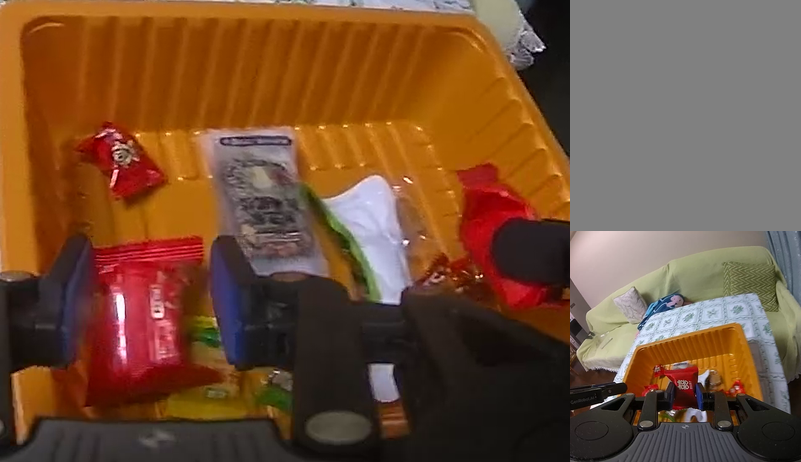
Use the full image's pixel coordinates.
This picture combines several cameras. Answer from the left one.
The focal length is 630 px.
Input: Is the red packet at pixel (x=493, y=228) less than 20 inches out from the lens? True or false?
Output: true
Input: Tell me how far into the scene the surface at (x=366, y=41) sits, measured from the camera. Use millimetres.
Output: 321 millimetres, roughly.
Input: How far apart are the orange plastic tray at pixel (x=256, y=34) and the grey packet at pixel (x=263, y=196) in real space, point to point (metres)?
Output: My estimate is 0.077 metres.
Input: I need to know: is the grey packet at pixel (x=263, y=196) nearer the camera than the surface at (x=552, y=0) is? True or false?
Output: true
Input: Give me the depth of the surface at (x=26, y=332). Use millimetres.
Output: Estimated at 95 millimetres.
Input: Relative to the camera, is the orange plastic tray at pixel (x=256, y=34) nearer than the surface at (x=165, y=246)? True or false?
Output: false
